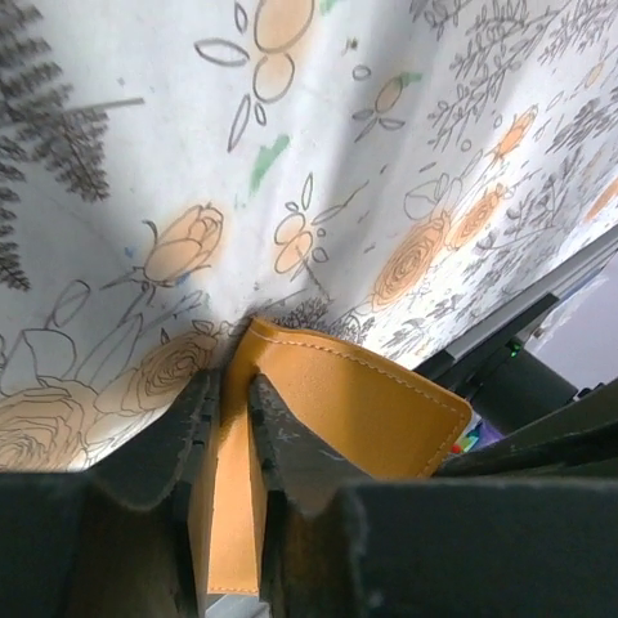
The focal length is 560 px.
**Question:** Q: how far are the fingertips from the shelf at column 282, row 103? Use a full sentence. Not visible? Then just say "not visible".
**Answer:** not visible

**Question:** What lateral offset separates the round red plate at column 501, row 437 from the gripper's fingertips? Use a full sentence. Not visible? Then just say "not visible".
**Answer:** not visible

